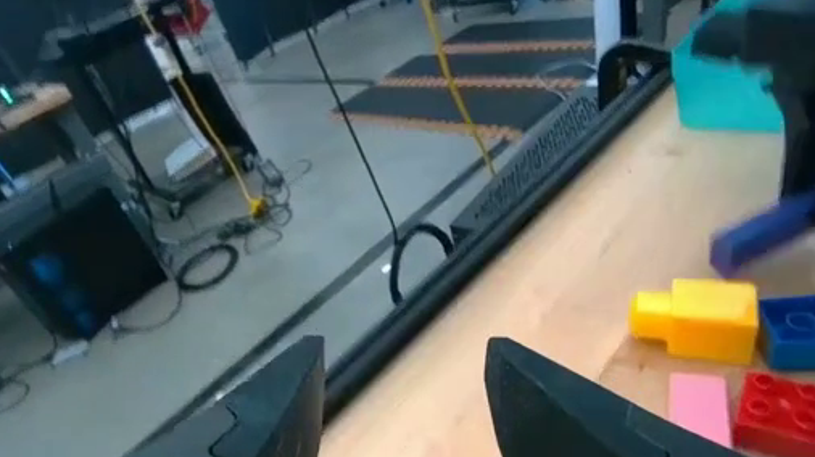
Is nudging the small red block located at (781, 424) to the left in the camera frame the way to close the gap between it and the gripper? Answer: yes
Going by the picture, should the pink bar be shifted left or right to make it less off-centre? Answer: left
